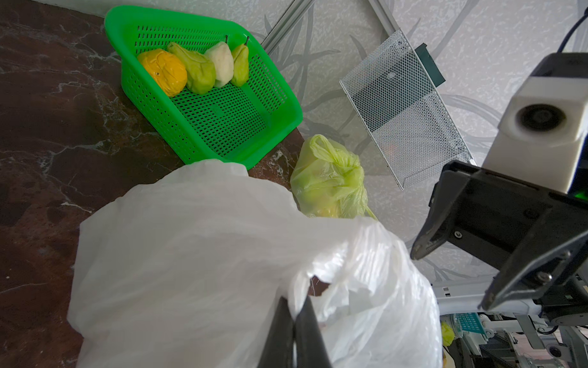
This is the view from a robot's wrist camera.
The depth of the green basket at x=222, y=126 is 47.1 cm.
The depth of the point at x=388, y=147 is 61.6 cm.
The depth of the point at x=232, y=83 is 55.3 cm.
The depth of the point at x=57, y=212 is 23.6 cm.
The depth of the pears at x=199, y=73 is 40.7 cm.
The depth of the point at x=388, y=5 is 59.4 cm.
